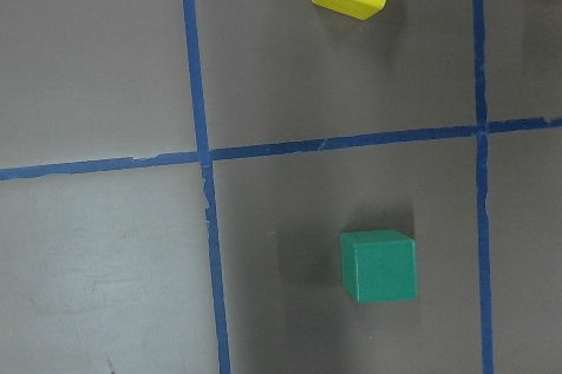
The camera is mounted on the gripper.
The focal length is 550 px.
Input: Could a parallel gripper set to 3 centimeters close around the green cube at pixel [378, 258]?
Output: No.
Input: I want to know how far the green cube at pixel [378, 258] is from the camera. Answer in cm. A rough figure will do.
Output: The depth of the green cube at pixel [378, 258] is 44 centimeters.
